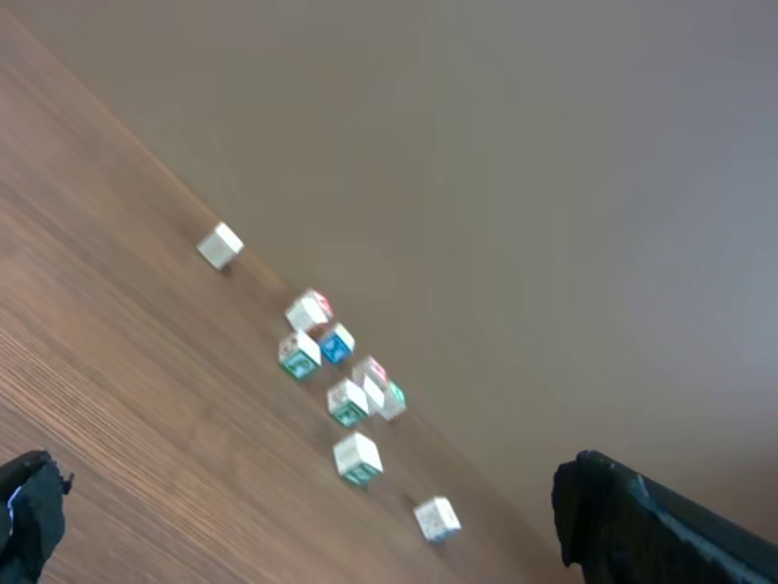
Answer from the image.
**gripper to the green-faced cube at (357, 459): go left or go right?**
That's right.

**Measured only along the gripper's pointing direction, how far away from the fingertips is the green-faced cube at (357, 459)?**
Approx. 28.4 centimeters.

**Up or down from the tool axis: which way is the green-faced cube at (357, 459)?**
Move down.

